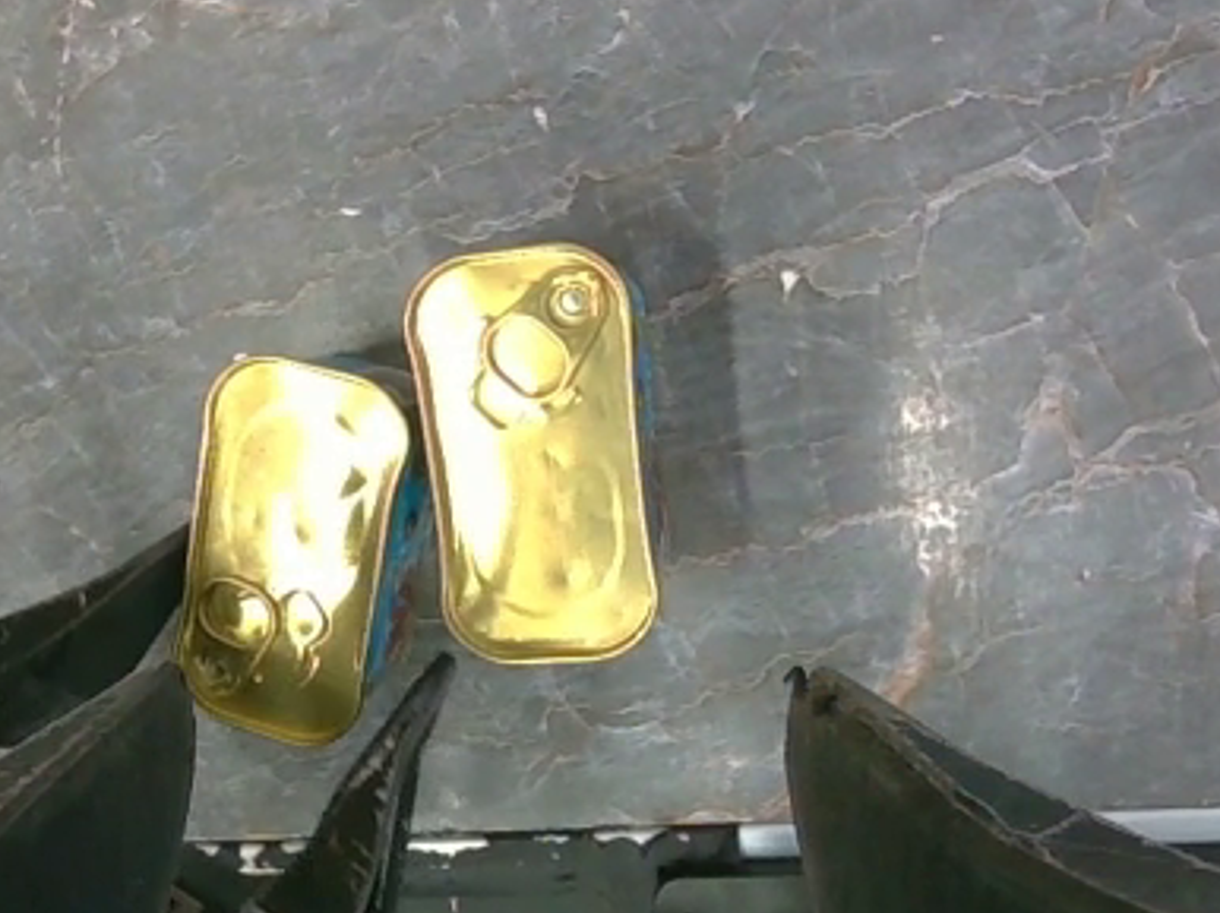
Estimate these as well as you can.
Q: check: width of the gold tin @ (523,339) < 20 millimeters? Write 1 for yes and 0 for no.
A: 0
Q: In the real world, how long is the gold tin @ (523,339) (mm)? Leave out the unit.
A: 101
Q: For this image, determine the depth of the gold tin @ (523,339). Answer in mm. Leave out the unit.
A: 296
